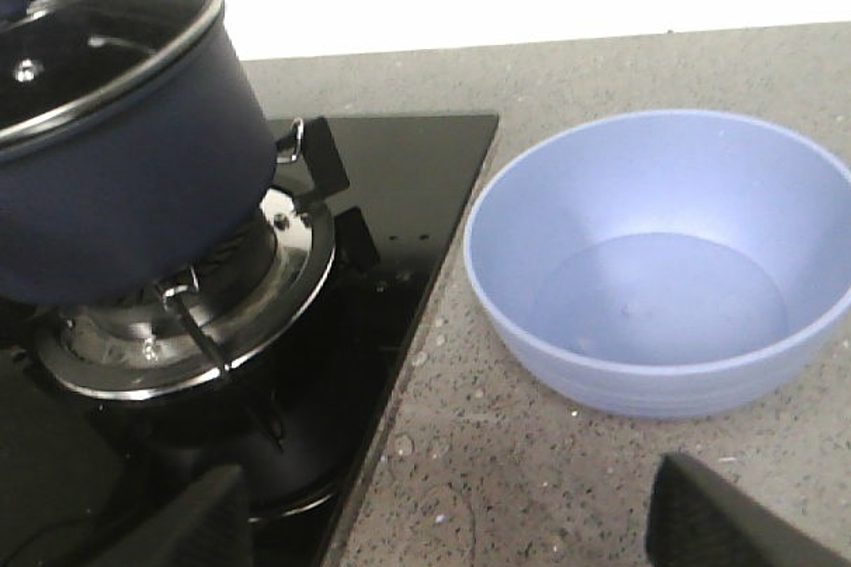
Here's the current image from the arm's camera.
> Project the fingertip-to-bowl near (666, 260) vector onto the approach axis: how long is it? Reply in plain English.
About 212 mm.
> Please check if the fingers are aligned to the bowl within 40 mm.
No
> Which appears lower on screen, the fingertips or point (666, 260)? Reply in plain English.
The fingertips are lower in the 2D image.
